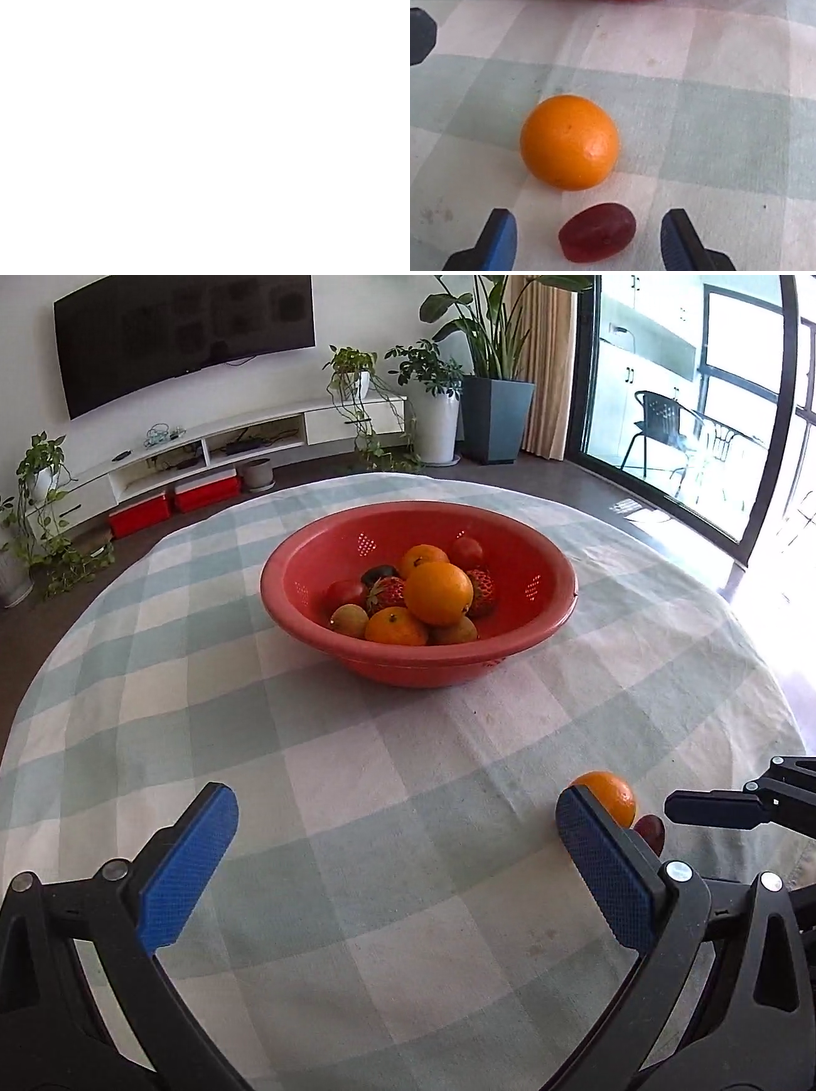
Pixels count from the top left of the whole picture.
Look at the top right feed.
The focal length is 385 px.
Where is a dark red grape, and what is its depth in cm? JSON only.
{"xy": [597, 232], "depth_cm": 12.6}
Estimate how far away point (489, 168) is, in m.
0.167
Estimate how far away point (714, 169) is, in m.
0.149
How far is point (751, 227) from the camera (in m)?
0.131
